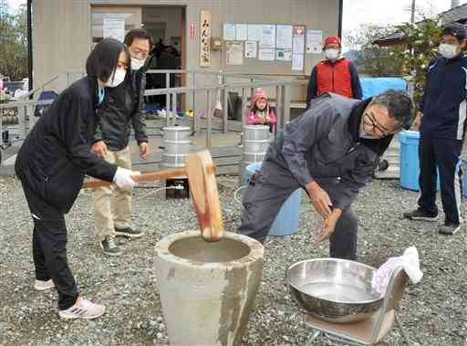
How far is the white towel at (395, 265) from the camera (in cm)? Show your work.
Opposite edges: (370, 282), (419, 262)
Physical size ≈ 25.1 cm
Size in pixels = sqrt((419 - 370)^2 + (282 - 262)^2) = 53 px
Focal length ≈ 550 px
Distance = focal length * physical size / size in pixels = 550 * 25.1 / 53 = 260.5 cm
